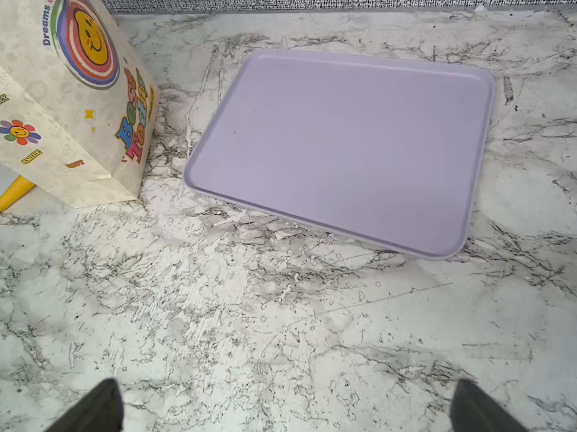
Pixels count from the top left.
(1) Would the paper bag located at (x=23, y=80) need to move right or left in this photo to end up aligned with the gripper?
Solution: right
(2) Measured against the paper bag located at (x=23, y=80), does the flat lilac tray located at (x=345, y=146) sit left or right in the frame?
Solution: right
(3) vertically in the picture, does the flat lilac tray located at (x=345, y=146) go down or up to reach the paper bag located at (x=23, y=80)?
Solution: up
